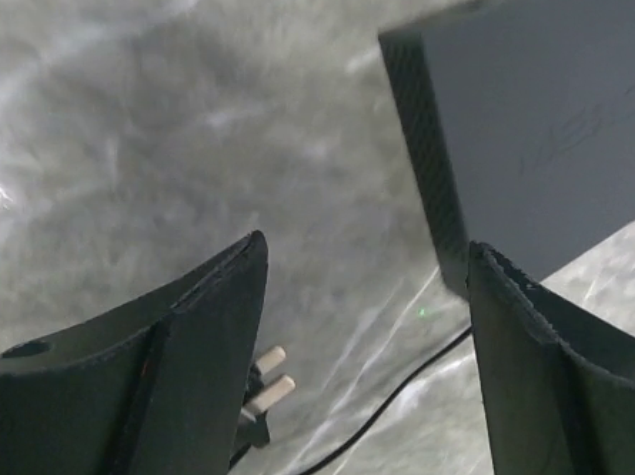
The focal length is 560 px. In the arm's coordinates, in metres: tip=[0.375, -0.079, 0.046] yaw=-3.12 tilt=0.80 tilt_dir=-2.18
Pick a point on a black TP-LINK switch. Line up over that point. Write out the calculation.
Black TP-LINK switch: pixel (565, 99)
Where the gripper would land: (315, 216)
Gap right in the image ≈ 0.077 m
Gap up in the image ≈ 0.036 m
Image right, in the arm's axes = (cos(yaw), sin(yaw)) = (cos(-3.12), sin(-3.12)) = (-1.000, -0.022)
Image up, in the arm's axes = (-sin(yaw), cos(yaw)) = (0.022, -1.000)
Move = gap right · image right + gap up · image up = 0.077 · (-1.000, -0.022) + 0.036 · (0.022, -1.000) = (-0.076, -0.038) m
Target = tip + move = (0.375, -0.079) + (-0.076, -0.038) = (0.299, -0.117) m
Length of the move = √((-0.076)² + (-0.038)²) = 0.085 m
Already lined up (within 0.02 m)? 0.085 ≥ 0.02, so no
